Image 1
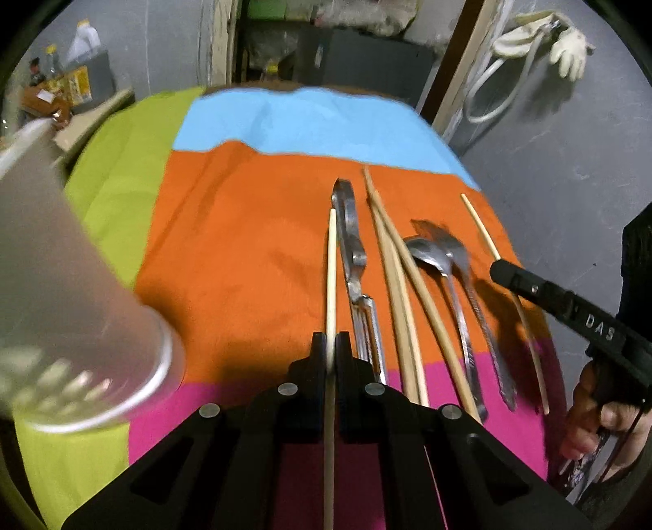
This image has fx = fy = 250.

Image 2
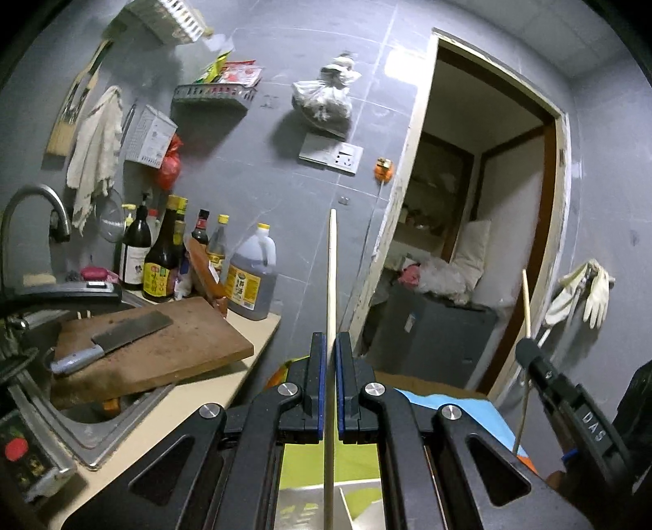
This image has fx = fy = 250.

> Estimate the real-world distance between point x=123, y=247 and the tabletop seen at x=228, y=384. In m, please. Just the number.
0.464
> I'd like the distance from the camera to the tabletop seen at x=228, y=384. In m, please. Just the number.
0.362
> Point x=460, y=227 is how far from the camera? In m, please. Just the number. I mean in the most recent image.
1.836
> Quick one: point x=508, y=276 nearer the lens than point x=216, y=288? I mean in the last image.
No.
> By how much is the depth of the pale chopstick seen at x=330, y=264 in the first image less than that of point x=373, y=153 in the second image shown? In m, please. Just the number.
0.520
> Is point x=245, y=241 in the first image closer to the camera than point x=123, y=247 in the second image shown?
Yes.
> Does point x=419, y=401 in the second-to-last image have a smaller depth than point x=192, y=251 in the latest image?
Yes.
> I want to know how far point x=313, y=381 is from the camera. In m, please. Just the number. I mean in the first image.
0.085
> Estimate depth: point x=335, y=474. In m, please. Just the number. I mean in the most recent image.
0.235
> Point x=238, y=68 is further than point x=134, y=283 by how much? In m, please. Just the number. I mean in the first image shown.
0.883
